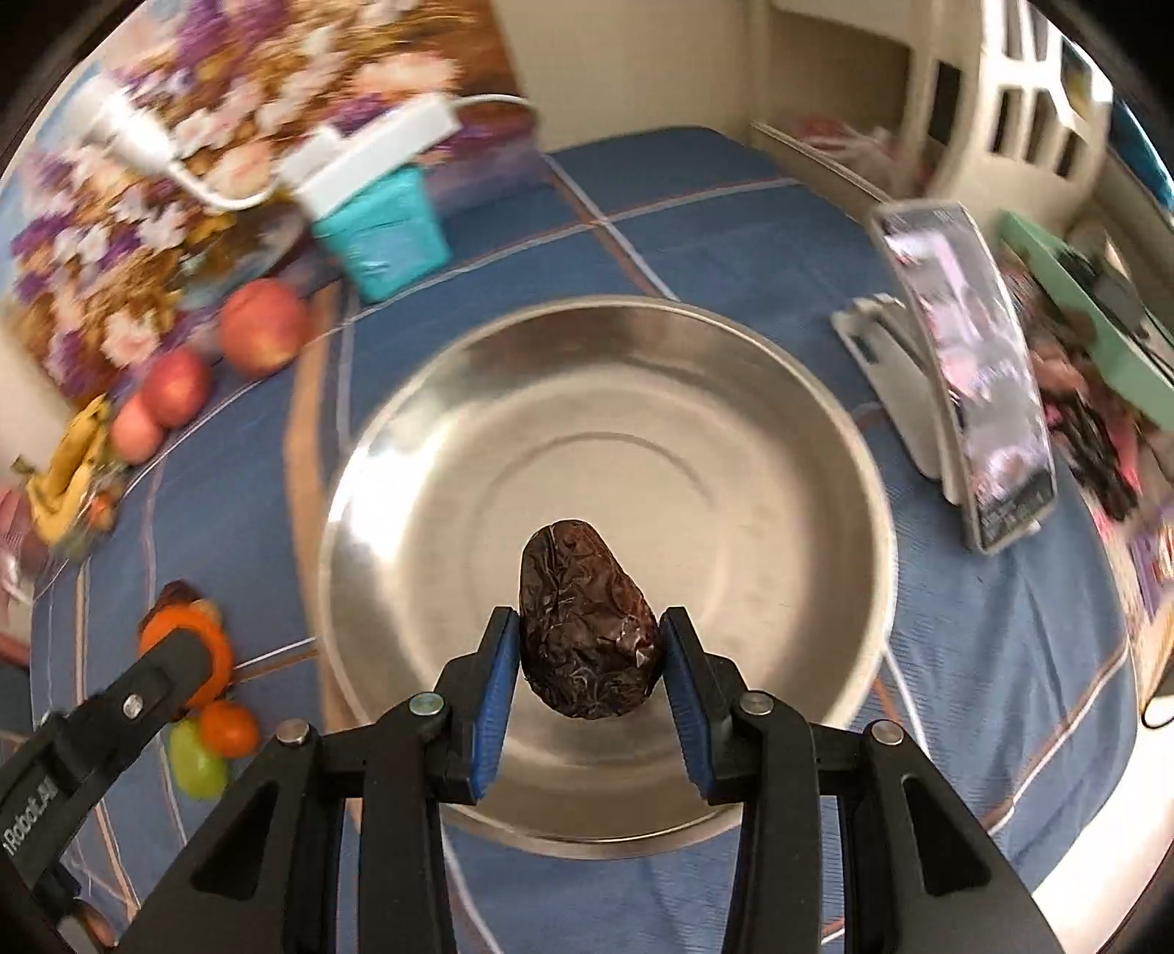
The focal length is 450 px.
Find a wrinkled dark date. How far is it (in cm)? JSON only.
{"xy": [593, 654], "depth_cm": 10.4}
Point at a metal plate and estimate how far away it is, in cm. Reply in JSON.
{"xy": [662, 425], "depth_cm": 20.3}
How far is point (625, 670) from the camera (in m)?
0.104
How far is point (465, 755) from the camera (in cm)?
6.6
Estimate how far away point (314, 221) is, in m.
0.218
